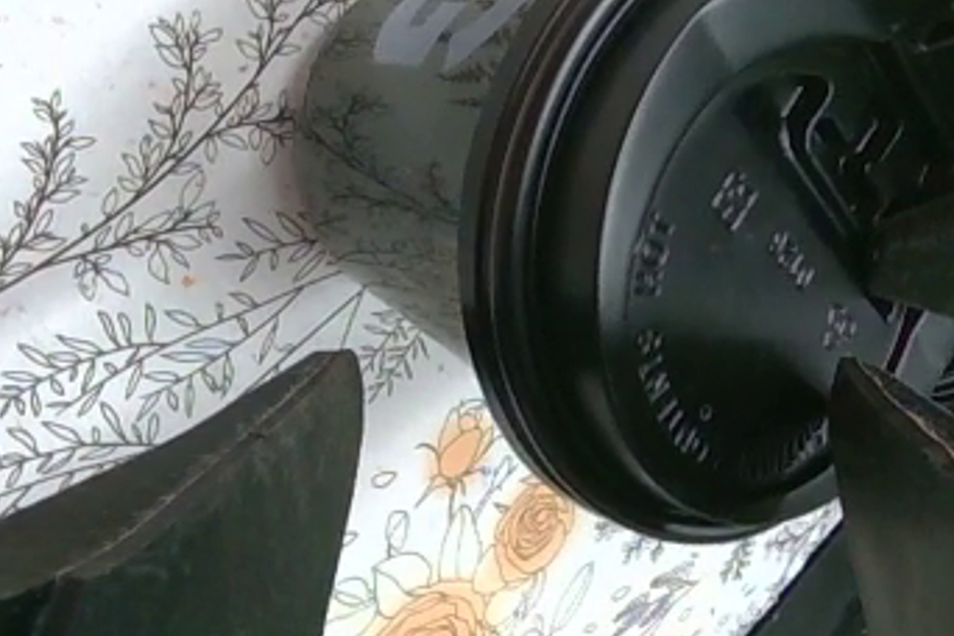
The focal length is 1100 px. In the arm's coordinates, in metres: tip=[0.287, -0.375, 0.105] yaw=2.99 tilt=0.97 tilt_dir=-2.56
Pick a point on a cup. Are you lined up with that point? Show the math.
Cup: at (656, 216)
Spot straight below the gripper: (595, 382)
Error right in the picture ≈ -0.008 m (measured parallel to the ground, though from here the point appears right of the landing spot)
Error up in the picture ≈ 0.028 m
Picture right, in the arm's axes = (cos(yaw), sin(yaw)) = (cos(2.99), sin(2.99)) = (-0.989, 0.151)
Picture up, in the arm's axes = (-sin(yaw), cos(yaw)) = (-0.151, -0.989)
Move = error right · picture right + error up · picture up = -0.008 · (-0.989, 0.151) + 0.028 · (-0.151, -0.989) = (0.004, -0.029) m
Target = tip + move = (0.287, -0.375) + (0.004, -0.029) = (0.291, -0.404) m
Length of the move = √(0.004² + (-0.029)²) = 0.029 m
Lined up (within 0.02 m)? 0.029 ≥ 0.02, so no
